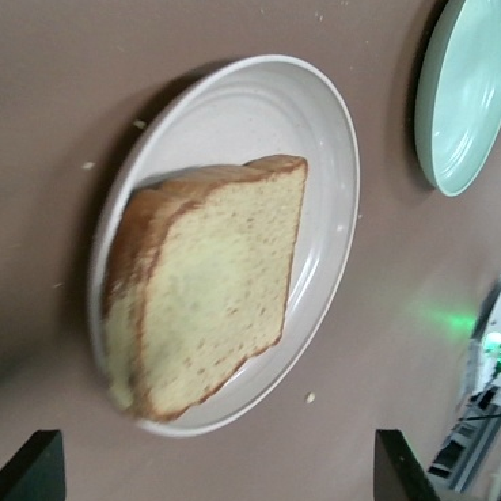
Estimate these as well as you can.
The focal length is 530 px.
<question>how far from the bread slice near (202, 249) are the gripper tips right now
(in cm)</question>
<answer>~9 cm</answer>
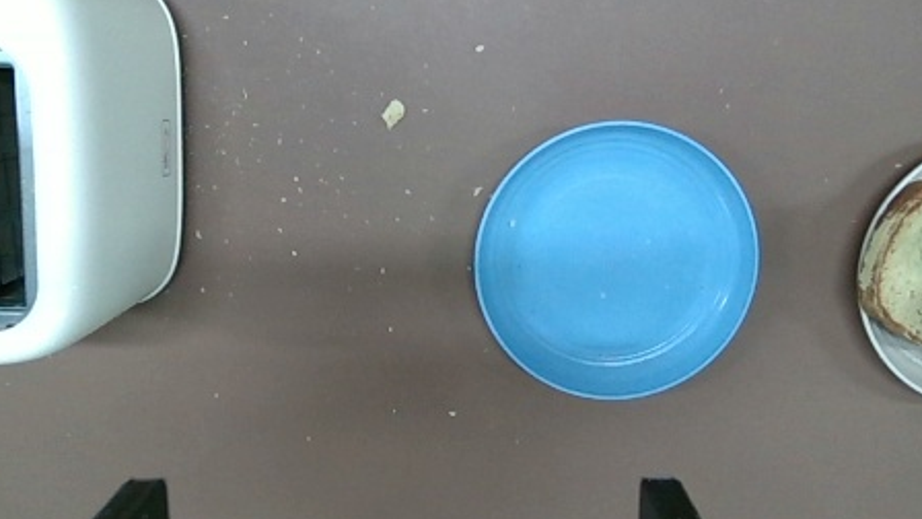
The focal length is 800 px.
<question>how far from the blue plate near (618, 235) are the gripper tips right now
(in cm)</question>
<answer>~43 cm</answer>
